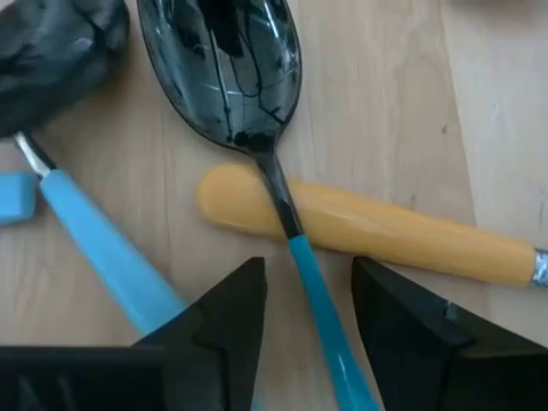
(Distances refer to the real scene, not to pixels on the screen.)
The point at (14, 153) and the point at (236, 376) sit about 8.5 centimetres from each other.
The distance from the camera to the point at (236, 376) is 6.6 centimetres.
The distance between the lens and the point at (391, 23) is 10.7 centimetres.
